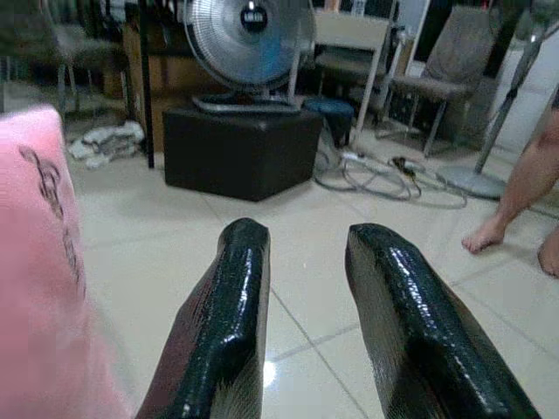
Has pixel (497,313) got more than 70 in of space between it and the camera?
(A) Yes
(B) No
B
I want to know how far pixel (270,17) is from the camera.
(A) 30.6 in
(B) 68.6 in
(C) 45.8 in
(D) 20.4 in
C
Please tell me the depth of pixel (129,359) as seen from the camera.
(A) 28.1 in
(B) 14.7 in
A
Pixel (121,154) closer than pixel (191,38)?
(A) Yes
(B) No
B
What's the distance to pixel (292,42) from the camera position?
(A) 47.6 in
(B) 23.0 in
A
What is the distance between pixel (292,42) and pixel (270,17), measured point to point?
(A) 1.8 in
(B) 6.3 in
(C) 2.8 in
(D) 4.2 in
D
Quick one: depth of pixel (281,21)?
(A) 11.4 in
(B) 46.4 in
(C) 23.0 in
B
